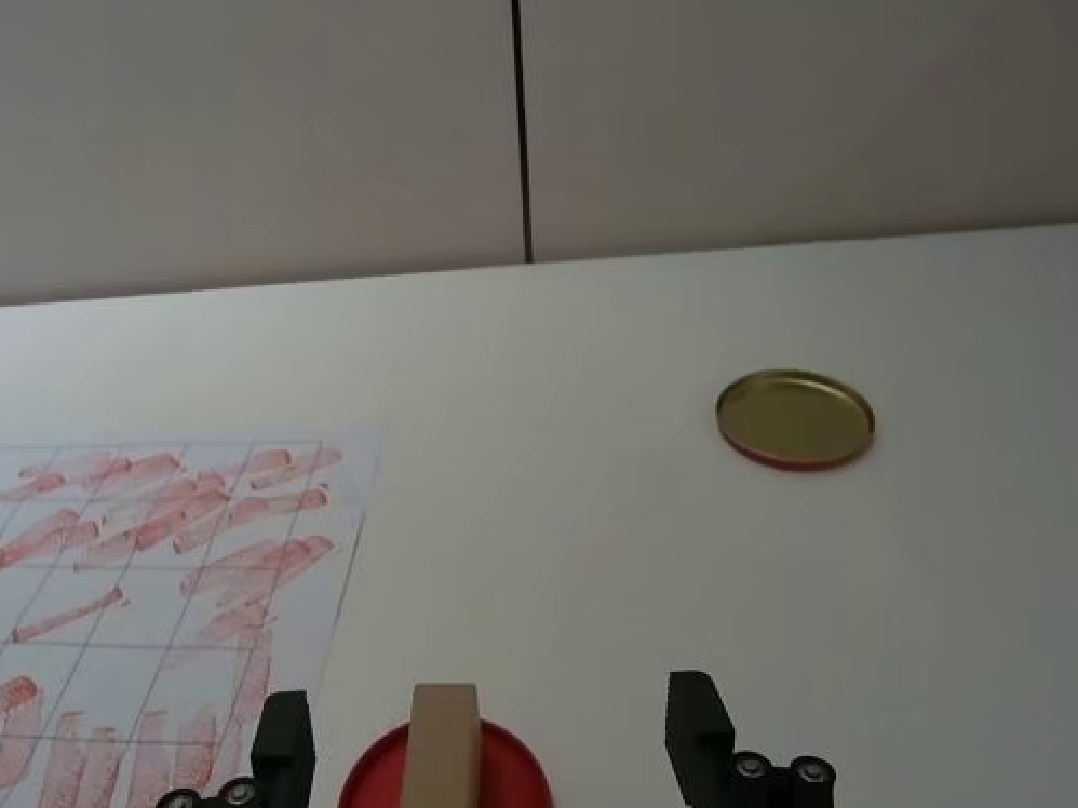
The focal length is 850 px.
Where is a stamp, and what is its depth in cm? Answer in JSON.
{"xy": [441, 780], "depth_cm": 23.6}
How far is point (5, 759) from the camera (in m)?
0.296
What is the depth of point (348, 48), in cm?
42.9
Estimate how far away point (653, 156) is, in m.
0.474
